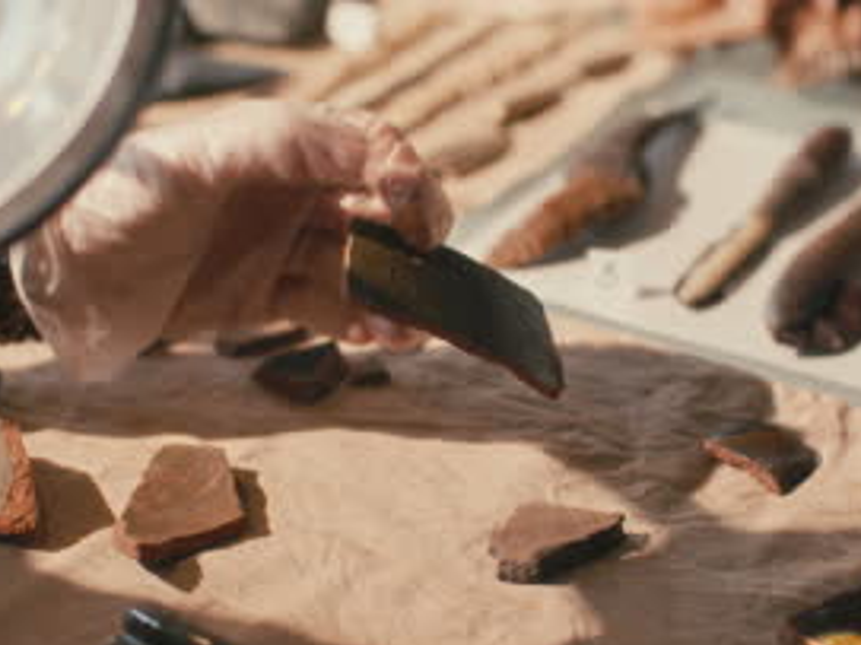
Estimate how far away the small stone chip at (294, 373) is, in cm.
98.1
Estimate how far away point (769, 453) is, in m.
0.94
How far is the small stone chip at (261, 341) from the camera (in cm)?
101.6
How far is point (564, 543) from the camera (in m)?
0.89
